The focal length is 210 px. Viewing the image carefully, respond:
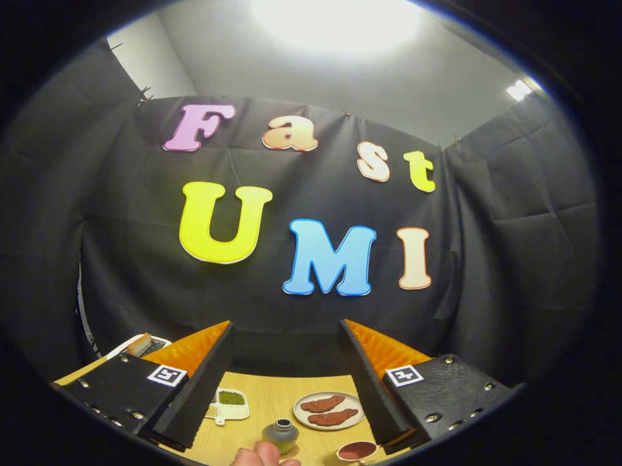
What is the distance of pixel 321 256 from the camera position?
2.304ft

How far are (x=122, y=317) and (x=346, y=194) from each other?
3.283 ft

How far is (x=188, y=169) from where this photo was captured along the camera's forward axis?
24.96 inches

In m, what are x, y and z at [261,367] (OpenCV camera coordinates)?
(-0.158, 0.534, 0.577)

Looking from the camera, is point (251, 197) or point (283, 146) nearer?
point (251, 197)

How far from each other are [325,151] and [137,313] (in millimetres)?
1009

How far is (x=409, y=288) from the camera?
30.48 inches

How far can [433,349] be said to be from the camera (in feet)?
2.501

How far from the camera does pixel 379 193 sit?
0.836 m

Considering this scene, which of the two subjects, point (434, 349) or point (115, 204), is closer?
point (115, 204)

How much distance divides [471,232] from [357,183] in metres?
0.667

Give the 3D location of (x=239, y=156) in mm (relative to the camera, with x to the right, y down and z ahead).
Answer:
(-256, -328, 704)

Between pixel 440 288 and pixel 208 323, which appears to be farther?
pixel 440 288

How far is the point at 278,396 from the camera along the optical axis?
376 mm

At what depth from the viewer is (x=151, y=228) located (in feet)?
1.814

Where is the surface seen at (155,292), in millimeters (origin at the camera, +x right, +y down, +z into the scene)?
(-496, 217, 526)

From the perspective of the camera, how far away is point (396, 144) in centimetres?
96.0

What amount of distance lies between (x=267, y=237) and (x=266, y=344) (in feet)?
1.347

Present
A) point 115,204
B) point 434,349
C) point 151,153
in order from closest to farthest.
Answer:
point 115,204 → point 151,153 → point 434,349

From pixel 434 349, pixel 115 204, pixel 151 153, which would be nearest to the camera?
pixel 115 204

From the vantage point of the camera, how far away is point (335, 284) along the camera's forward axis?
27.59 inches

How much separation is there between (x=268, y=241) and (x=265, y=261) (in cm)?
7.4

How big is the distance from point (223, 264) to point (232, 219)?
0.554 feet
